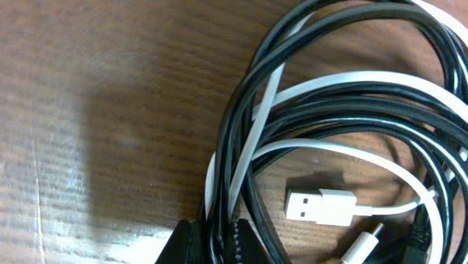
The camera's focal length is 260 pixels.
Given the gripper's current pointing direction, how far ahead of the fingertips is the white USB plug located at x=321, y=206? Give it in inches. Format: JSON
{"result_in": 0.5}
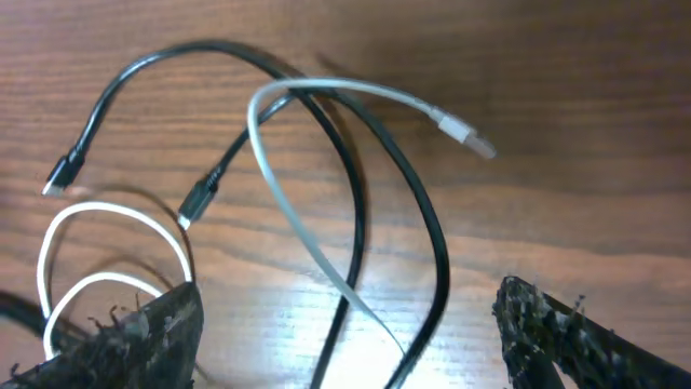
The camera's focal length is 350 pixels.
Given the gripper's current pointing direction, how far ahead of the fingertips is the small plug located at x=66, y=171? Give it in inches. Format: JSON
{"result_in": 4.7}
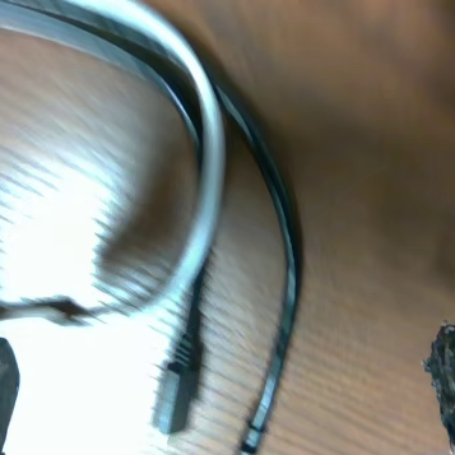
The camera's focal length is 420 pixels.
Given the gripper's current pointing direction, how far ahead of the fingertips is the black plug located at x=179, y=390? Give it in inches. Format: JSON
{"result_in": 1.0}
